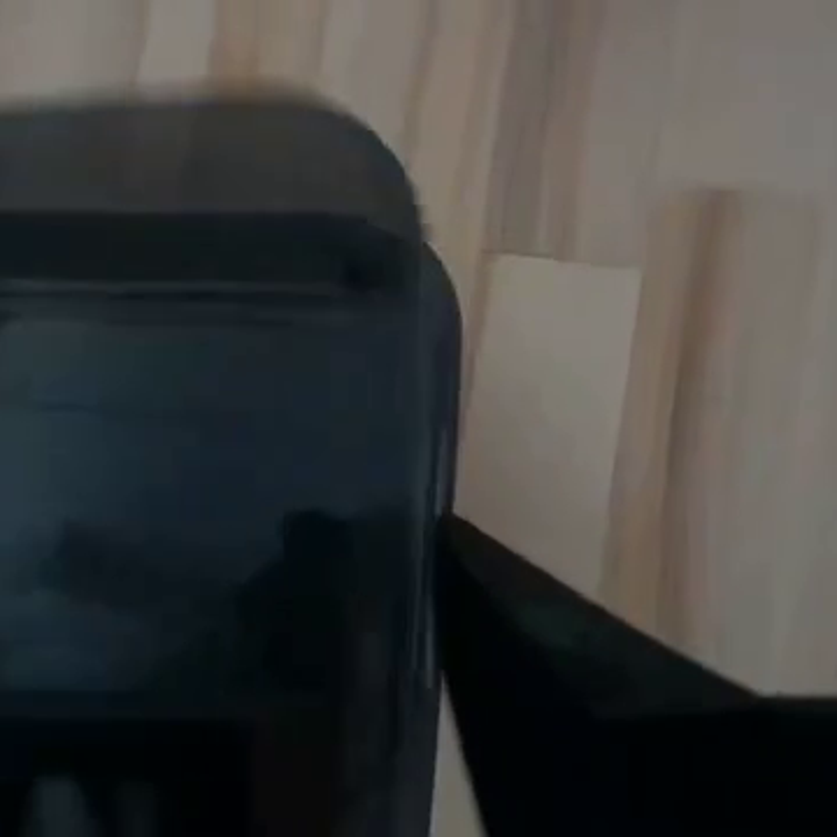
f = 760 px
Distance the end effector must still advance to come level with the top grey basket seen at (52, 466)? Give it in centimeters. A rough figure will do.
9 cm
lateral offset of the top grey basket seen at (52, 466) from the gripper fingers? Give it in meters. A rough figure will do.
left: 0.09 m
